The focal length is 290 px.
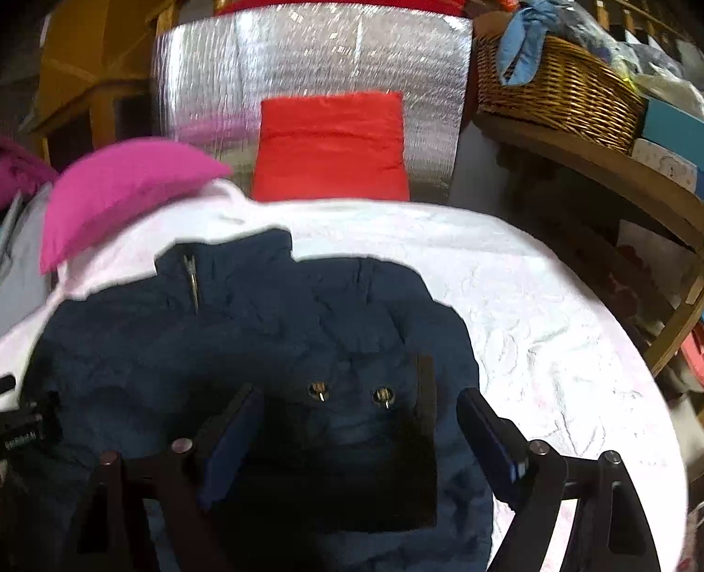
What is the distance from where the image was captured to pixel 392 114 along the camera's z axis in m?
0.700

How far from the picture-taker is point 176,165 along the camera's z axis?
1.314 feet

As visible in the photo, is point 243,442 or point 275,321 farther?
point 275,321

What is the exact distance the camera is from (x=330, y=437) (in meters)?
0.140

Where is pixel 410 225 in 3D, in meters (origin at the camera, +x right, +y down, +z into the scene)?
(0.104, -0.110, 0.498)

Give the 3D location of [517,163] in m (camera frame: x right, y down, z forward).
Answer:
(0.575, -0.444, 0.821)

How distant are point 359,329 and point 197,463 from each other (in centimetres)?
17.3

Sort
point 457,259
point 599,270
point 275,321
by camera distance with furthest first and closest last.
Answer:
point 599,270, point 457,259, point 275,321

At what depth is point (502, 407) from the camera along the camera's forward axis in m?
0.203

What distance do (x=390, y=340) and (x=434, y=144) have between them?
31.24 inches

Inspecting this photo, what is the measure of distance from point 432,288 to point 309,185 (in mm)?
427

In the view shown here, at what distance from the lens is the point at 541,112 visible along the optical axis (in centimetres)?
41.1

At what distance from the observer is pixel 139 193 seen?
0.365 m

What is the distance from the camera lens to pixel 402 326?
222mm

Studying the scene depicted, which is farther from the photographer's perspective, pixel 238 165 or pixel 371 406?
pixel 238 165

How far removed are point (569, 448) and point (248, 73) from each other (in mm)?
1050

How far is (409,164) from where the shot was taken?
838 millimetres

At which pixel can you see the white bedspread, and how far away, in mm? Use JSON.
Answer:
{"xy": [539, 306], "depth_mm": 314}
